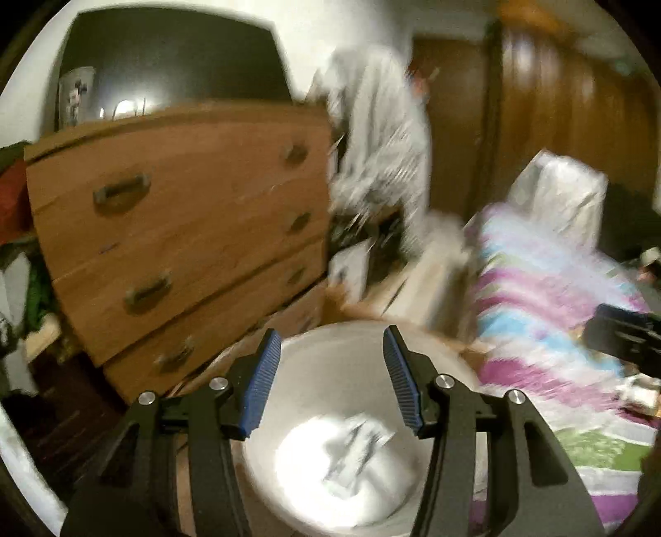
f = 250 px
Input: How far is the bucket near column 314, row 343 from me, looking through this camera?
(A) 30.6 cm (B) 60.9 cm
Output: (A)
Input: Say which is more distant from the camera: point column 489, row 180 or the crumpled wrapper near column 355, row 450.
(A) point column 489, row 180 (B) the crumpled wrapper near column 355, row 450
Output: (A)
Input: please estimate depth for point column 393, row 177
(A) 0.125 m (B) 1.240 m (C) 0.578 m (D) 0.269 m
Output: (B)
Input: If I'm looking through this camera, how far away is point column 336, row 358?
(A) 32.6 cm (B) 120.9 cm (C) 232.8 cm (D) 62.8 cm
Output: (A)
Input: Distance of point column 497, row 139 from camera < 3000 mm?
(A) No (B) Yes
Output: (B)
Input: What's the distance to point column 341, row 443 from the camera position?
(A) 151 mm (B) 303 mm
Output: (B)
